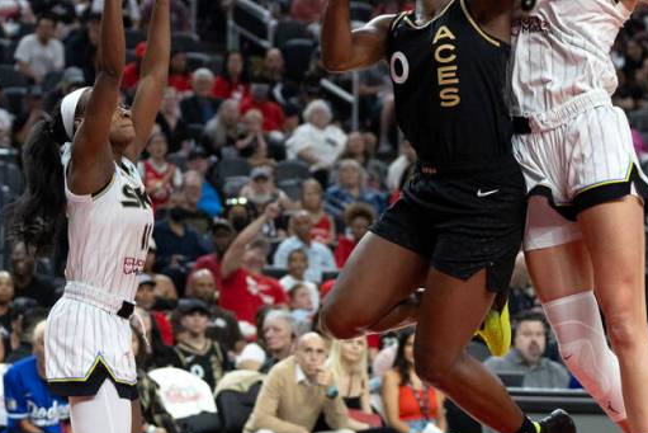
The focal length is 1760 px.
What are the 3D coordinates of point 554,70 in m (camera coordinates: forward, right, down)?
(6.09, 0.80, -0.51)

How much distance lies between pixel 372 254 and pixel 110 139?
49.9 inches

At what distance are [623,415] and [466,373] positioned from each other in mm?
596

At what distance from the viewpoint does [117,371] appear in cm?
658

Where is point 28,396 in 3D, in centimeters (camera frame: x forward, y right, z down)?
(1194, -198, 121)

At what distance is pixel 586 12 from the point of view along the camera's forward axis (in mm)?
6053

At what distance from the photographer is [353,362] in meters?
12.8

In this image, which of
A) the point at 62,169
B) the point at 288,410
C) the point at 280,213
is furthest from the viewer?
the point at 280,213

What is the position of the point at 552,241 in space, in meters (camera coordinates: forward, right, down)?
(6.20, 0.81, 0.09)

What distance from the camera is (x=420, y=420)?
13000 mm

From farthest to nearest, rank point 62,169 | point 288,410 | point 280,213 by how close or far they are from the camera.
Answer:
point 280,213, point 288,410, point 62,169

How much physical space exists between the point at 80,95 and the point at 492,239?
1.81 metres

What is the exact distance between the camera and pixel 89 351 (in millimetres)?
6549

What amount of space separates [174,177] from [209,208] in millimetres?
445

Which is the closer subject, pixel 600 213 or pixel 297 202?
pixel 600 213

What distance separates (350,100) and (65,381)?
12217 mm

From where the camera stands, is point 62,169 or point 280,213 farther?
point 280,213

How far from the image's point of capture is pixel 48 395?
11864mm

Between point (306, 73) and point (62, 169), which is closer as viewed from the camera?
point (62, 169)

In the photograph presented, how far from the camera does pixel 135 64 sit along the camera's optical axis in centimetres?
1715

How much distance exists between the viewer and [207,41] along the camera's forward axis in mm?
19770

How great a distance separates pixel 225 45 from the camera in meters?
19.7

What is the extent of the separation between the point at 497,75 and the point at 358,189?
10.2 m
